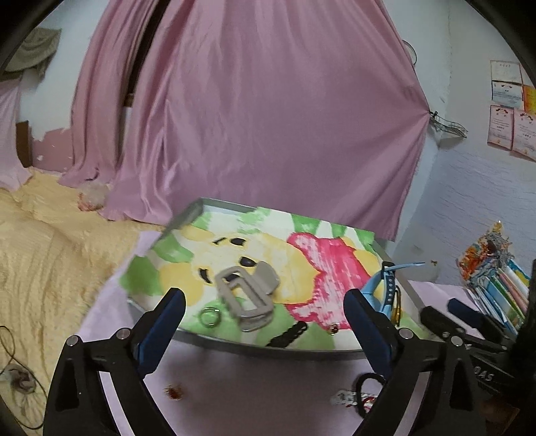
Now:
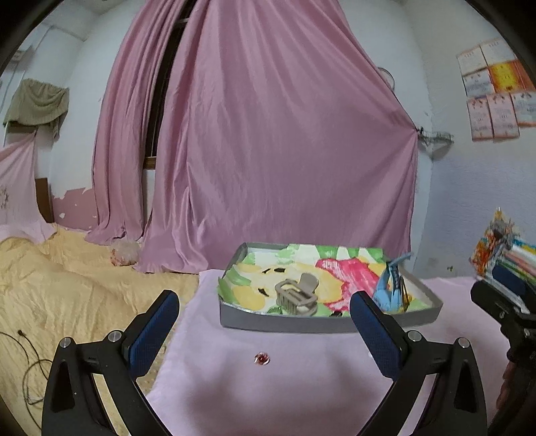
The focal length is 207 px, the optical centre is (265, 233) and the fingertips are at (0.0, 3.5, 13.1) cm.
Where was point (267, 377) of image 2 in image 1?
[178, 422]
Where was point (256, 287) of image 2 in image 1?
[197, 265]
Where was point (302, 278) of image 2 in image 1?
[257, 271]
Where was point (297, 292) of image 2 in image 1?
[245, 293]
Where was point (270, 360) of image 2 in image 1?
[186, 396]
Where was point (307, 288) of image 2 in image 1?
[262, 287]
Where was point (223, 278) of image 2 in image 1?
[145, 256]
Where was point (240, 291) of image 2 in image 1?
[171, 271]
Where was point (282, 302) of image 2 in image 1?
[222, 301]
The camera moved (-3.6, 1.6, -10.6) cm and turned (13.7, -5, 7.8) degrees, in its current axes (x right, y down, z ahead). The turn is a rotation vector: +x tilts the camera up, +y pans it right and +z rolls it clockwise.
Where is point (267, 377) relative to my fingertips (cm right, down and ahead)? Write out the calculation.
Match in image 1: (178, 422)
Lens distortion: too large to triangulate
Estimated depth ~ 16.5 cm
Right of the camera ~ 0.3 cm
Down from the camera ~ 13.8 cm
From the fingertips = (right, down, depth) - fingertips = (0.3, 13.8, 16.5) - (0.0, 3.5, 13.1) = (0.3, 10.3, 3.4) cm
If I closed now, would that point be between the fingertips? no
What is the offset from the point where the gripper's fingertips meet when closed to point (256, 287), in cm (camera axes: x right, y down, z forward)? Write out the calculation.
Match in image 1: (197, 265)
Lens distortion: small
Corrected for the turn = (197, 265) rotated by (-13.7, 5, -7.8) degrees = (221, 326)
Parallax in y = 326 - 287 = 39 px
Pixels from centre = 326 - 233 = 93 px
Depth = (focal length * move down - pixels from centre * move ahead) / parallax = (207 * 1.6 - 93 * (-10.6)) / 39 = (331.2 - (-985.8)) / 39 = 1317 / 39 = 33.8 cm
Right of the camera = (x - centre x) * depth / focal length = (256 - 265) * 33.8 / 207 = -1.5 cm
Down from the camera = (y - centre y) * depth / focal length = (287 - 233) * 33.8 / 207 = 8.8 cm
From the fingertips = (right, down, depth) - fingertips = (-1.5, 8.8, 33.8) - (0.0, 3.5, 13.1) = (-1.5, 5.3, 20.7) cm
If I closed now, would that point be between the fingertips? no
